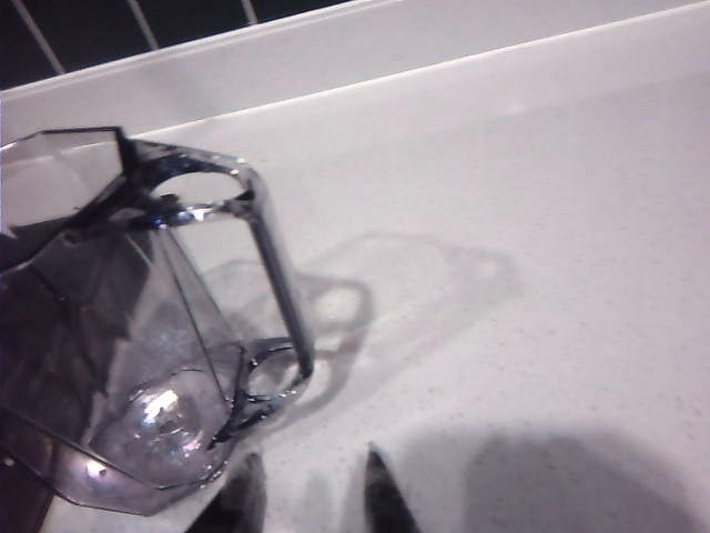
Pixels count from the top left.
What distance is the spot at pixel <576, 428> from the camera at? Measure in millimeters.
155

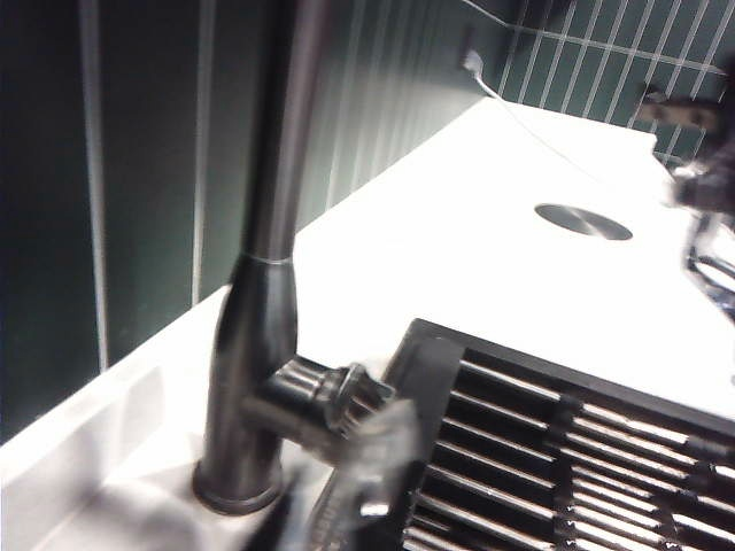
What distance is the spot at pixel <357, 233> from the camera at? Measure in millimeters.
626

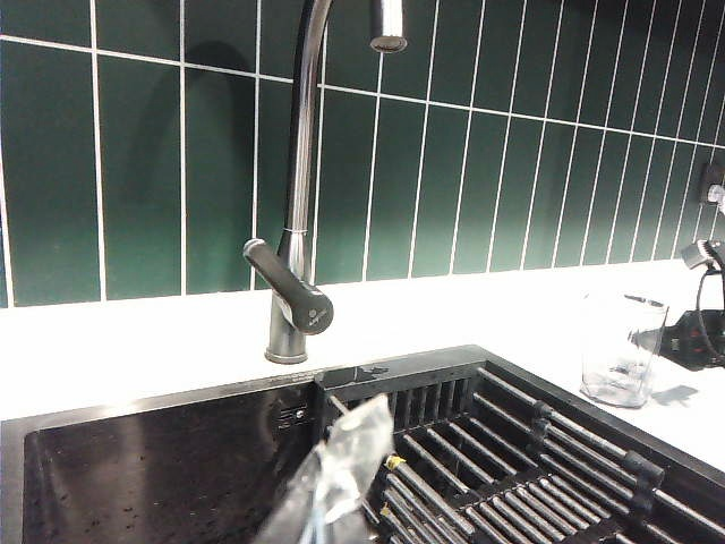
What distance is the wide black rectangular sink at <147, 475> from the camera at? Measure in millimeters.
436

